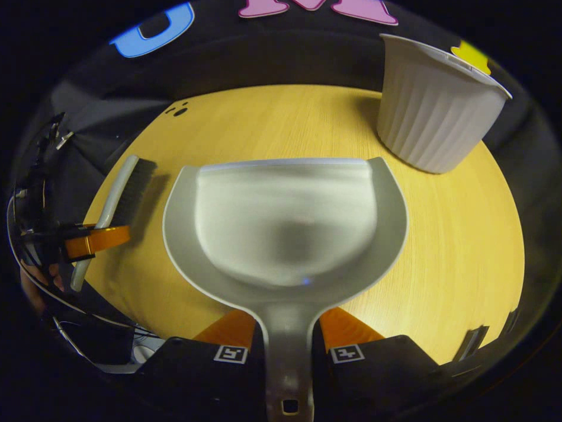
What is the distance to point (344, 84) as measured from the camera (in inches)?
15.27

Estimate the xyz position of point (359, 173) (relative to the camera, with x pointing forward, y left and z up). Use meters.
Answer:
(0.172, -0.076, 0.042)

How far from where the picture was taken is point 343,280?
0.132 m

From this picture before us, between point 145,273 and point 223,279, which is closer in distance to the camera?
point 223,279

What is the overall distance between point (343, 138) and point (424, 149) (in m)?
0.143

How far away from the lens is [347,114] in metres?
0.332

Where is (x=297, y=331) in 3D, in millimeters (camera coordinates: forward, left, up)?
(90, -9, -80)

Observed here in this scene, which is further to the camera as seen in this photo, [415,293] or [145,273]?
[145,273]

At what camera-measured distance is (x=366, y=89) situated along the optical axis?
38.5 cm

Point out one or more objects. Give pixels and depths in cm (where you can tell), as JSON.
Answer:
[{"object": "broom", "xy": [111, 202]}, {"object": "grey dustpan", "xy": [286, 223], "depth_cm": 16.7}, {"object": "white ribbed garbage bin", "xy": [434, 111]}]

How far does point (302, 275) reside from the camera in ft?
0.480

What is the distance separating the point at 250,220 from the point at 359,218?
99mm

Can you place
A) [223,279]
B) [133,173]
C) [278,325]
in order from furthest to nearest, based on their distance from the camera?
[133,173] → [223,279] → [278,325]

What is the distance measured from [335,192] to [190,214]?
141 mm

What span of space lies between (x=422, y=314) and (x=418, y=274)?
2.38 inches

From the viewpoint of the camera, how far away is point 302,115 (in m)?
0.342

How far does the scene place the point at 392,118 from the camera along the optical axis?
0.214 metres

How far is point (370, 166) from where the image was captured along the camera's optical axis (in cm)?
17.1
